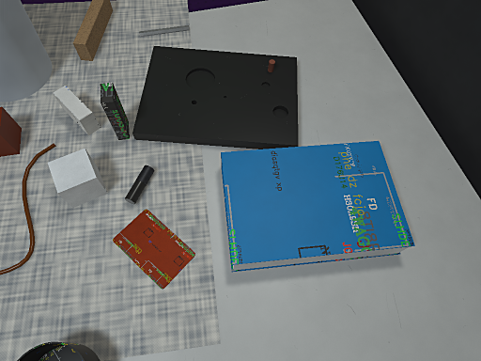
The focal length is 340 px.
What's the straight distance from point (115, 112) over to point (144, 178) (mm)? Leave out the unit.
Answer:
86
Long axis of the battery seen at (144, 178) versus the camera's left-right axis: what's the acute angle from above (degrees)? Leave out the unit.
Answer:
69
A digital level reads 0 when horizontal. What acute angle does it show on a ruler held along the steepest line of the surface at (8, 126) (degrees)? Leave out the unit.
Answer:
90
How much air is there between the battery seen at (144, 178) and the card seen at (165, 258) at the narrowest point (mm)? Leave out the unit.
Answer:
13
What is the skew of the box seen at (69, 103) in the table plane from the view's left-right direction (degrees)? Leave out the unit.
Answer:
45
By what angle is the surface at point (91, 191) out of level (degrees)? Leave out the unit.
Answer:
90
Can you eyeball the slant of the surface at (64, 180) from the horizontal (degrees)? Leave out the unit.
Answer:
0
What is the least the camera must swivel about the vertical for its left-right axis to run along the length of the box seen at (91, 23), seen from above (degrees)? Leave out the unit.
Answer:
84
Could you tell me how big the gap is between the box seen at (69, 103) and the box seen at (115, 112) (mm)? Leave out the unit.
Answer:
23
